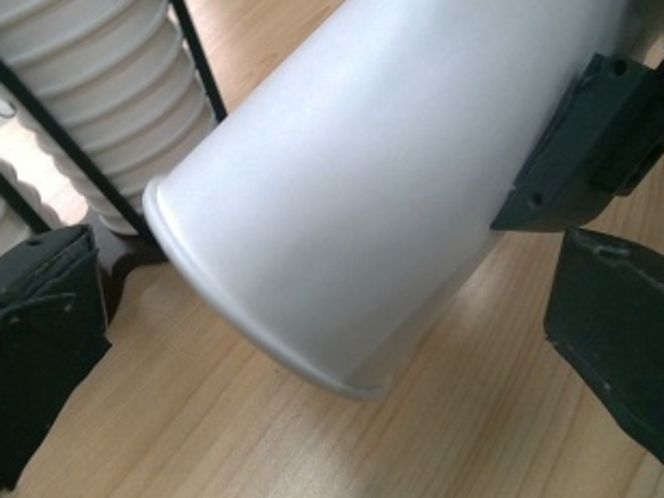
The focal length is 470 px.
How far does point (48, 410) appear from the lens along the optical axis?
69 mm

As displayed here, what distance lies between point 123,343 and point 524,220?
0.19 m

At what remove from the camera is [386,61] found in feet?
0.35

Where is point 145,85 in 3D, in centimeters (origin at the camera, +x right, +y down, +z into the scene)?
(-8.0, -7.0, 19.5)

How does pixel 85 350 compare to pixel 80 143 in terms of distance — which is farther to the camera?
pixel 80 143

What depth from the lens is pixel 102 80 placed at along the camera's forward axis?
0.18m

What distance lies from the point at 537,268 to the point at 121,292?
199 mm

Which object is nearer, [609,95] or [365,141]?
[609,95]

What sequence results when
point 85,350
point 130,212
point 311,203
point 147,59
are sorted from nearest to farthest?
point 85,350, point 311,203, point 147,59, point 130,212

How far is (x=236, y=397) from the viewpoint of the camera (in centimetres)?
18.8

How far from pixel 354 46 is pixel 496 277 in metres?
0.12

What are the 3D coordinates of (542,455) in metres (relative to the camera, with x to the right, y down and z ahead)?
(0.067, 0.066, 0.154)

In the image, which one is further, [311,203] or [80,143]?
[80,143]

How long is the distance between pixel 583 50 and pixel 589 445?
12.2cm

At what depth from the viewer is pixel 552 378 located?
0.17 metres

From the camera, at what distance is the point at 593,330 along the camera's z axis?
77mm

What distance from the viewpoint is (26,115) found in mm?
185

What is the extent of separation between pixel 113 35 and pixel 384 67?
131mm

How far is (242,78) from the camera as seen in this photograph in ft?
1.16

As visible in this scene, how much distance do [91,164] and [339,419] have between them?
0.496ft

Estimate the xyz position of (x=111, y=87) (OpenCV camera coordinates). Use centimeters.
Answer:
(-9.2, -6.7, 18.7)

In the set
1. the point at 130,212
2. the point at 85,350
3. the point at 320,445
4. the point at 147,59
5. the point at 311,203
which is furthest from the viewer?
the point at 130,212

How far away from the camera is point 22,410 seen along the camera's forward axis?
0.210 ft
